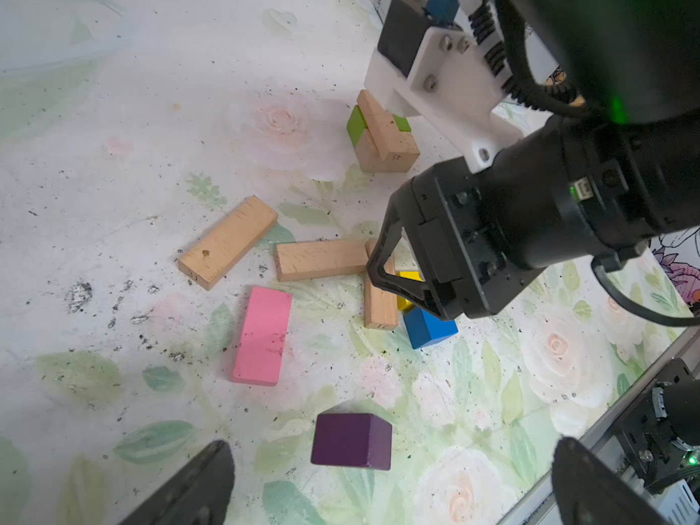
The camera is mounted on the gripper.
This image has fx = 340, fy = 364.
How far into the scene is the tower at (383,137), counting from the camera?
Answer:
Its depth is about 32.8 cm.
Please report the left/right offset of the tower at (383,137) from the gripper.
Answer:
Roughly 0.8 cm left for the tower at (383,137).
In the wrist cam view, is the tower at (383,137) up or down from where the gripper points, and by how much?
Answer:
It's 4.4 cm up.
